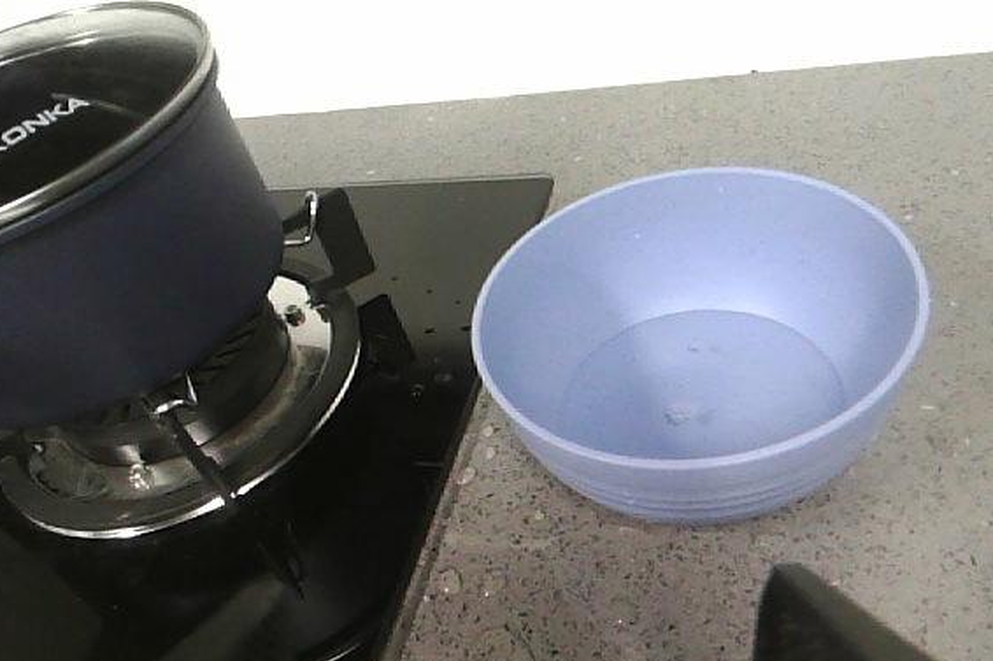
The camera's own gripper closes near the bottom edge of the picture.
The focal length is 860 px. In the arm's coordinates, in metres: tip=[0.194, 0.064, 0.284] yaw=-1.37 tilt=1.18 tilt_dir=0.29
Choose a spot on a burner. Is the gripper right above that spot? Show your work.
Burner: pixel (106, 474)
Going straight down, the gripper lands: below the picture
Offset right in the picture ≈ -0.212 m
Offset up in the picture ≈ 0.190 m
Picture right, in the arm's axes = (cos(yaw), sin(yaw)) = (cos(-1.37), sin(-1.37)) = (0.199, -0.980)
Picture up, in the arm's axes = (-sin(yaw), cos(yaw)) = (0.980, 0.199)
Move = offset right * picture right + offset up * picture up = -0.212 * (0.199, -0.980) + 0.190 * (0.980, 0.199) = (0.144, 0.246) m
Goal = tip + move = (0.194, 0.064) + (0.144, 0.246) = (0.338, 0.310) m
Length of the move = sqrt(0.144^2 + 0.246^2) = 0.285 m
Lined up (within 0.02 m)? 0.285 >= 0.02, so no
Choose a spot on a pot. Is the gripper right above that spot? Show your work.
Pot: pixel (121, 232)
Going straight down, the gripper lands: below the picture
Offset right in the picture ≈ -0.135 m
Offset up in the picture ≈ 0.184 m
Picture right, in the arm's axes = (cos(yaw), sin(yaw)) = (cos(-1.37), sin(-1.37)) = (0.199, -0.980)
Picture up, in the arm's axes = (-sin(yaw), cos(yaw)) = (0.980, 0.199)
Move = offset right * picture right + offset up * picture up = -0.135 * (0.199, -0.980) + 0.184 * (0.980, 0.199) = (0.153, 0.169) m
Goal = tip + move = (0.194, 0.064) + (0.153, 0.169) = (0.347, 0.233) m
Length of the move = sqrt(0.153^2 + 0.169^2) = 0.228 m
Lined up (within 0.02 m)? 0.228 >= 0.02, so no
